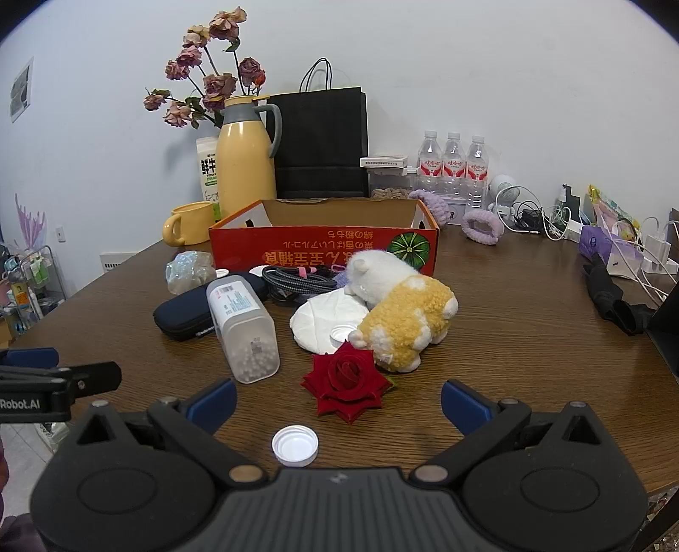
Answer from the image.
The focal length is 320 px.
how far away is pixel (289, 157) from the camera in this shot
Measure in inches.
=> 28.9 inches.
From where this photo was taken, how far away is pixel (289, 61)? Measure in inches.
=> 26.9 inches.
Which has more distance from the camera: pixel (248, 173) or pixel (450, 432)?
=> Pixel (248, 173).
